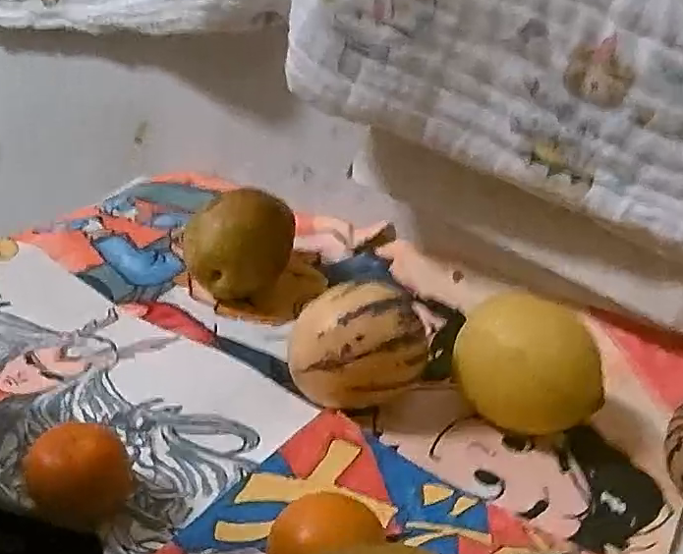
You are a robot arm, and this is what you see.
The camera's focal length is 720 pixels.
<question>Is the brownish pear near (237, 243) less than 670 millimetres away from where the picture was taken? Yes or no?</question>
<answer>Yes</answer>
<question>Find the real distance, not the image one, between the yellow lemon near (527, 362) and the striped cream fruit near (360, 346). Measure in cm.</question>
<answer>About 6.4 centimetres</answer>
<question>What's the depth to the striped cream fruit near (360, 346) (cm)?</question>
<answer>About 26.4 centimetres</answer>
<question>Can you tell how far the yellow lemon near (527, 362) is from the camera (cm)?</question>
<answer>About 27.1 centimetres</answer>
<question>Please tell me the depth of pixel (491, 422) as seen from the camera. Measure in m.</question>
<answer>About 0.294 metres</answer>
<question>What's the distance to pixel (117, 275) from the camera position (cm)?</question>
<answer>About 36.4 centimetres</answer>
